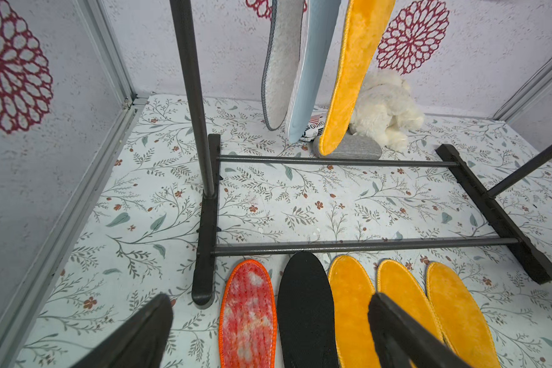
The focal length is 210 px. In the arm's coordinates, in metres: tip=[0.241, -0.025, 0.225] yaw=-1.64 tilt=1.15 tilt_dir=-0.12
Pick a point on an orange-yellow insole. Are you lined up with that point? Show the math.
Orange-yellow insole: at (464, 325)
Going straight down, the gripper lands at: (257, 343)
Error right in the image ~ 0.293 m
Error up in the image ~ 0.021 m
Image right, in the arm's axes = (cos(yaw), sin(yaw)) = (cos(-1.64), sin(-1.64)) = (-0.069, -0.998)
Image up, in the arm's axes = (-sin(yaw), cos(yaw)) = (0.998, -0.069)
Move = error right * image right + error up * image up = 0.293 * (-0.069, -0.998) + 0.021 * (0.998, -0.069) = (0.001, -0.294) m
New position = tip + move = (0.241, -0.025) + (0.001, -0.294) = (0.242, -0.319) m
Length of the move = sqrt(0.001**2 + (-0.294)**2) = 0.294 m
Lined up (within 0.02 m)? 0.294 >= 0.02, so no
